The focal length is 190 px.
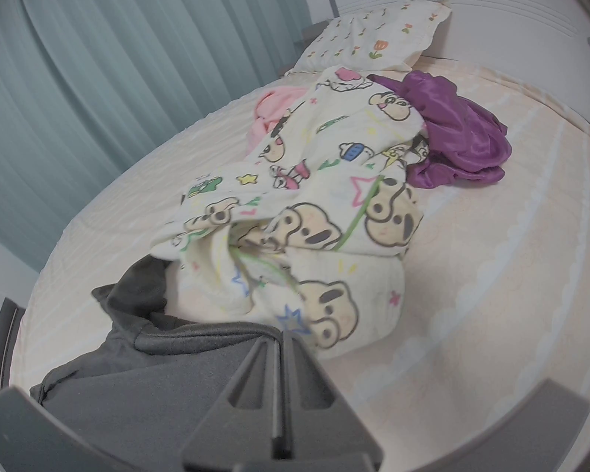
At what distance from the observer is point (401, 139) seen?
0.135 m

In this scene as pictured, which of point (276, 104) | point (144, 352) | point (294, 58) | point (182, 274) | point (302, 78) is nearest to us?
point (144, 352)

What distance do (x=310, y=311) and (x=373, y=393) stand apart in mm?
68

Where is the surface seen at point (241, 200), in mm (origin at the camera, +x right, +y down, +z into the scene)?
(-41, -27, 143)

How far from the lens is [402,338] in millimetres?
109

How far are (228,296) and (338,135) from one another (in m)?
0.149

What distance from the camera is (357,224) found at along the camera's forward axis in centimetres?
10.7

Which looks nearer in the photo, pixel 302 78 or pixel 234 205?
pixel 234 205

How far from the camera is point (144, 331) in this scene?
0.410ft

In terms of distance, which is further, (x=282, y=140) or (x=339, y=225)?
(x=282, y=140)

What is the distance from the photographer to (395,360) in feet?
0.335

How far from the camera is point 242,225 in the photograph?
0.132m

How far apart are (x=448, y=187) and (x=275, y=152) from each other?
0.616ft

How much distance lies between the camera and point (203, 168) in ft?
1.167

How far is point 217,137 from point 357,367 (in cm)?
56.6

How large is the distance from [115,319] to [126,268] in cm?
15.2

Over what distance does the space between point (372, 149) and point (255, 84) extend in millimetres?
1354

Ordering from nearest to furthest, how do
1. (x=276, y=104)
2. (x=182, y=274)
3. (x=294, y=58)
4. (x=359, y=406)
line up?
(x=359, y=406), (x=182, y=274), (x=276, y=104), (x=294, y=58)

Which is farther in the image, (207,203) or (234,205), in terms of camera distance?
(207,203)

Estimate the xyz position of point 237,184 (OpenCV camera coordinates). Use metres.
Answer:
(-0.056, -0.050, 0.179)

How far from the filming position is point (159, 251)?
0.138 metres

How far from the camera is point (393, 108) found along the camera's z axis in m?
0.135

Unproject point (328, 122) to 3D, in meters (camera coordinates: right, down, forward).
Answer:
(0.036, -0.113, 0.175)
